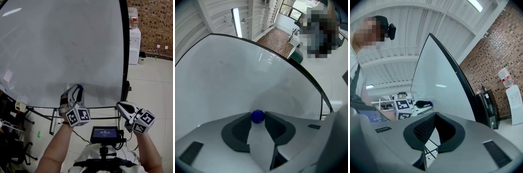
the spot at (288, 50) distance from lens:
298.1 cm
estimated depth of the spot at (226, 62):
16.1 cm
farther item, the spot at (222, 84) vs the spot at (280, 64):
the spot at (280, 64)
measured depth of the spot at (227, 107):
12.2 cm
